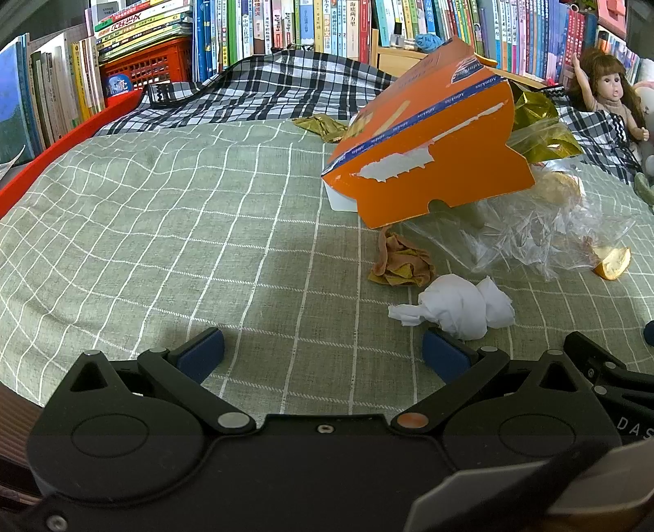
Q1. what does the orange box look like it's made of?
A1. thin cardboard

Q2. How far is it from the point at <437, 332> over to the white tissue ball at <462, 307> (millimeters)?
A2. 19 mm.

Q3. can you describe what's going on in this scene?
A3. a black two-part gripper reaches over a green cloth with white checks, where an orange box, crumpled wrappers, a white tissue and clear plastic are lying around. behind it there are rows of books, a red basket and a doll with long brown hair. it looks like a messy surface with some litter to clear up.

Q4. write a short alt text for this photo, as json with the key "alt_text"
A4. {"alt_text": "a black gripper over a green checked cloth with an orange box, crumpled wrappers and a clear plastic bag, with books and a doll behind"}

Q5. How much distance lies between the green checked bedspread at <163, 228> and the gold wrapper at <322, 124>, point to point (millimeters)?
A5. 192 mm.

